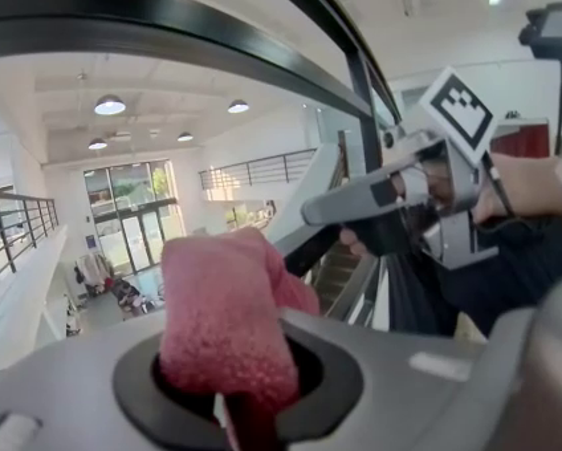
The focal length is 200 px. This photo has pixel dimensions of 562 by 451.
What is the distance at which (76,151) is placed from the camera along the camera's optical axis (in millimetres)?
3657

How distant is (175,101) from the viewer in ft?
14.83

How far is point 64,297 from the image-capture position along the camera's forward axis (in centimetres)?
228.5

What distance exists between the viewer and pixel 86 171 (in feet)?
13.94

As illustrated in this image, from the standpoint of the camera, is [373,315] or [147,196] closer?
[373,315]

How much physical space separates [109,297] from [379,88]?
738.2cm

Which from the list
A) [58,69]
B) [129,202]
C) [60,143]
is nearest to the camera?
[58,69]

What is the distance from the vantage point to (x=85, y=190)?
4.27 m

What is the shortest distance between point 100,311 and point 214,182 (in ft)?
18.94

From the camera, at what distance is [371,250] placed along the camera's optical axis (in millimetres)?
218

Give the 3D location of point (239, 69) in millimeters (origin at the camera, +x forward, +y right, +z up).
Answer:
(136, -28, 130)

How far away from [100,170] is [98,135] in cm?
120.5

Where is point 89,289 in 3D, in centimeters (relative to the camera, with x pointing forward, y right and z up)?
(443.2, -592.0, -232.5)

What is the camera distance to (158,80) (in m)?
3.25

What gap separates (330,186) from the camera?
12.364 feet

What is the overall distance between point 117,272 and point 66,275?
175.0 centimetres

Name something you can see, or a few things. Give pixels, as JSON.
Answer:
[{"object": "cloth", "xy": [220, 319]}, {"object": "handrail", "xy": [131, 5]}]

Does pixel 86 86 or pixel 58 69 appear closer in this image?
pixel 58 69
